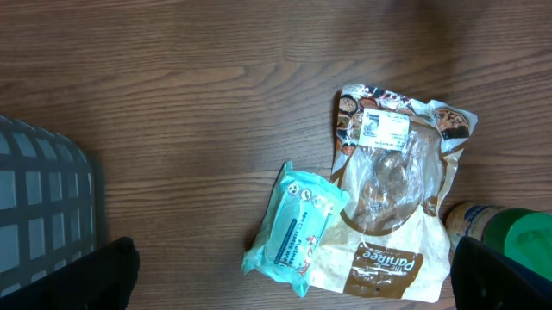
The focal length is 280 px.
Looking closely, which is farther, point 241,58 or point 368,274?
point 241,58

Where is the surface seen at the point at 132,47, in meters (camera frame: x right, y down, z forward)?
(-0.167, -0.125, 0.321)

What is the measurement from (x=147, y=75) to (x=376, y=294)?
0.354 metres

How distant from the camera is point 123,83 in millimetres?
318

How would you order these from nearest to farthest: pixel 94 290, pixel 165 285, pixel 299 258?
1. pixel 94 290
2. pixel 299 258
3. pixel 165 285

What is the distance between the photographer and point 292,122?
1.058 feet

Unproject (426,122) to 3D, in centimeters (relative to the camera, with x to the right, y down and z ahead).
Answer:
(16.1, -3.6, 29.9)

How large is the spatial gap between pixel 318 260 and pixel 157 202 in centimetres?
18.9

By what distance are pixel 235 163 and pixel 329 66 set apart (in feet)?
0.512

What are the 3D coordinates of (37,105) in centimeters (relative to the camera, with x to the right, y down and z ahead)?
(-27.1, -5.7, 31.4)

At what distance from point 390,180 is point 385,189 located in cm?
1.0

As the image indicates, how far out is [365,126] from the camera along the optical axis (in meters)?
0.297

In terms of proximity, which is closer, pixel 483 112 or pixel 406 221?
pixel 406 221

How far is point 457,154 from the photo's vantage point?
31.4 centimetres

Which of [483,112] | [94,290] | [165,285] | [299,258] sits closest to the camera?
[94,290]

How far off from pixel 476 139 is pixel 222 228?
1.036 feet

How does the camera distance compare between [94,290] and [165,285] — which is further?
[165,285]

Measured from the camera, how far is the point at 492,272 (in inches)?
2.92

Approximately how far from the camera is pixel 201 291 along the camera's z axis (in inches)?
12.20

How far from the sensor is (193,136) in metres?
0.318

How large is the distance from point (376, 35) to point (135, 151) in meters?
0.311

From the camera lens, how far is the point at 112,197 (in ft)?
1.024

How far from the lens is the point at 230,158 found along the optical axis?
0.318 metres
